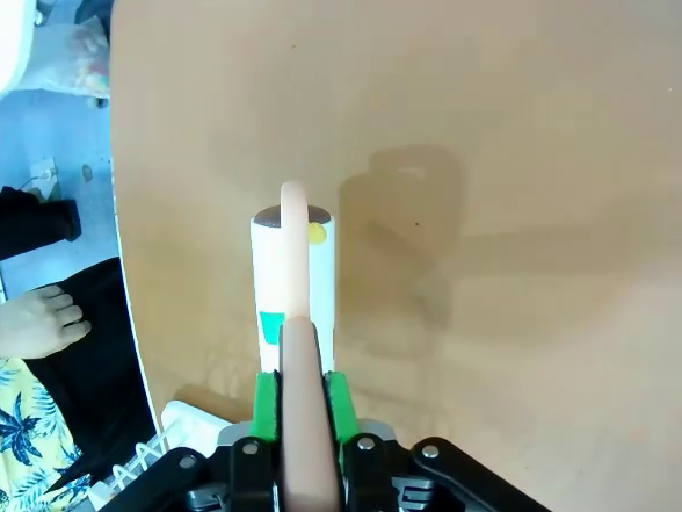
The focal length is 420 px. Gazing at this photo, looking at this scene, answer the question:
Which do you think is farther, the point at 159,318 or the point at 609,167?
the point at 159,318

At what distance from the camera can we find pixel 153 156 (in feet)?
1.02

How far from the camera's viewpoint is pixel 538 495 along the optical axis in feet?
0.85

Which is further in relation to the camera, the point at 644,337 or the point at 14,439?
the point at 14,439

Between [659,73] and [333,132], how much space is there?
188mm

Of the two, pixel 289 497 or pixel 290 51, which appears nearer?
pixel 289 497

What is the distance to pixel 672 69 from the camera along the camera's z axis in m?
0.15

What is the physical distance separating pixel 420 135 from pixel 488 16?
76mm

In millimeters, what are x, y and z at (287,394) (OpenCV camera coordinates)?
(-16, 41, 119)

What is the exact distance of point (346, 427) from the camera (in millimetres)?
109

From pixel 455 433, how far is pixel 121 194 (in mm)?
342

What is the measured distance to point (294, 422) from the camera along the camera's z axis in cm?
10.9

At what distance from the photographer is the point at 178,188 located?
1.027ft

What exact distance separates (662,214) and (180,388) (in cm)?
44.5

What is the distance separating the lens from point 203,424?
349mm

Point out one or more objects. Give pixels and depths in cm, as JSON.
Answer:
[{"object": "table", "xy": [484, 154], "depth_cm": 21.0}, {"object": "lint roller", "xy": [295, 282], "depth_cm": 17.6}]

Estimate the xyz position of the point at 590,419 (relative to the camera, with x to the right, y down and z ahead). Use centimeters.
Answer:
(16.2, 10.4, 22.3)

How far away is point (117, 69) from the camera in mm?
295
